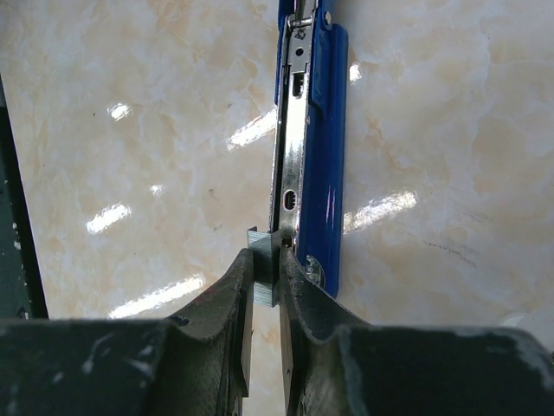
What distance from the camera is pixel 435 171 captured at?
15.7 centimetres

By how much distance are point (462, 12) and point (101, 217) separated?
263mm

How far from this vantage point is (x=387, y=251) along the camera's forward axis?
16.6 cm

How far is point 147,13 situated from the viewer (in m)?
0.243

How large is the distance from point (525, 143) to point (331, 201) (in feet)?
0.284

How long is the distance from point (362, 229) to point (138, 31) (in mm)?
217

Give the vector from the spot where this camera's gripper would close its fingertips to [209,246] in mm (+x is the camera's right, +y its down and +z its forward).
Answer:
(-38, 2, 65)

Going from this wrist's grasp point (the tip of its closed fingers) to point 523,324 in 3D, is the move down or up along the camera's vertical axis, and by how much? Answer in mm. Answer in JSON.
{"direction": "down", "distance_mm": 28}

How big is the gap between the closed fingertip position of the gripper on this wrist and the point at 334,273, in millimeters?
41

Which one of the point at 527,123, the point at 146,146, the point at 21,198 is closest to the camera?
the point at 527,123

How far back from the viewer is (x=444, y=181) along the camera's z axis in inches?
6.13

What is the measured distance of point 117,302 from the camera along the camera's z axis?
250mm

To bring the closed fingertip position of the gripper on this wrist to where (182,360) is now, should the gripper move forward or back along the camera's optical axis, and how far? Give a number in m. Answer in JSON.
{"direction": "back", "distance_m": 0.112}

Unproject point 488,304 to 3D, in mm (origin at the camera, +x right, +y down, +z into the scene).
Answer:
(93, 41, 147)

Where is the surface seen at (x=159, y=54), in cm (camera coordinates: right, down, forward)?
(-8.3, -11.0, 23.7)

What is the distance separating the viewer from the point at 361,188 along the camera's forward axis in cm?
17.3

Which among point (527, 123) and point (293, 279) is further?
point (527, 123)

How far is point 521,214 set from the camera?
14.2cm

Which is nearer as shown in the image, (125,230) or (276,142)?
(276,142)

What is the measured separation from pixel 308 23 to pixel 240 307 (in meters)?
0.136

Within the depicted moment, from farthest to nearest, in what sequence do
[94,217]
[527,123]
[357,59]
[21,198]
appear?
[21,198] > [94,217] > [357,59] > [527,123]

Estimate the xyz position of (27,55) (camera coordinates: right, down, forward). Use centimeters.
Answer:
(-23.2, -14.4, 31.2)

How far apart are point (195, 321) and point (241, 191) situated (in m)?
0.134

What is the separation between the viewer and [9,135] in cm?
32.4

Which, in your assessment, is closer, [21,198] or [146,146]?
[146,146]

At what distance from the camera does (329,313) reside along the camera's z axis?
8.1 cm
